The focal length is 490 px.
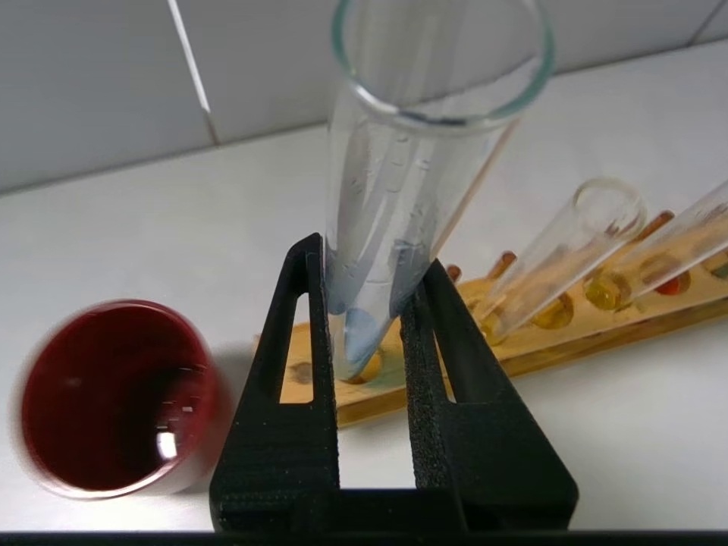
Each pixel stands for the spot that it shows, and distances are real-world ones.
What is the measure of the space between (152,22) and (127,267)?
0.152 meters

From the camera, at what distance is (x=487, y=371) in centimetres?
8.8

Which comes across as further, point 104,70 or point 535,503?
point 104,70

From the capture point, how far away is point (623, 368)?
12.04 inches

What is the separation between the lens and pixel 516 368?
288 millimetres

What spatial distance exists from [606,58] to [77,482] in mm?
454

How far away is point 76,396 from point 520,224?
0.288 m

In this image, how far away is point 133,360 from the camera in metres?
0.249

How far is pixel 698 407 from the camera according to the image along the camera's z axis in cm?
29.9

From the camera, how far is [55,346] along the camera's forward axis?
20.1cm

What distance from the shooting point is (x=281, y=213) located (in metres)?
0.338

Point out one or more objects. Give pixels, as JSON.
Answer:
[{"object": "tube", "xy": [396, 174]}]

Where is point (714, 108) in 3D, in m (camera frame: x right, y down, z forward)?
(0.266, -0.126, 0.396)

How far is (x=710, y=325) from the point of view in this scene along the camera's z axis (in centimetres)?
32.1

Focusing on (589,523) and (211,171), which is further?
(211,171)

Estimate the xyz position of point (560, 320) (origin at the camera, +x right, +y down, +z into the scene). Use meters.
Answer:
(0.085, 0.021, 0.223)

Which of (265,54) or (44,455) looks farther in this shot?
(265,54)

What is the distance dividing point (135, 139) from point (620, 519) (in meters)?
0.375
